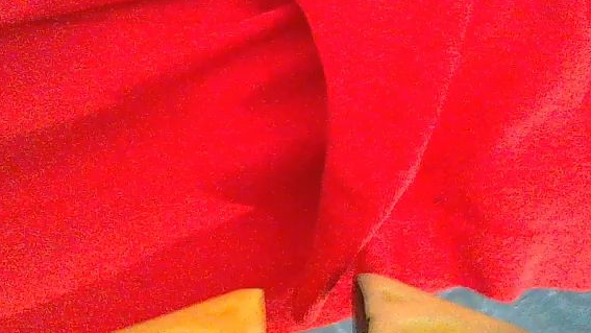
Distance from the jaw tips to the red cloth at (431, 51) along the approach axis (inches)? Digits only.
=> 1.4
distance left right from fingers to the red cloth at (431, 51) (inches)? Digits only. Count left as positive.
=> -1.2
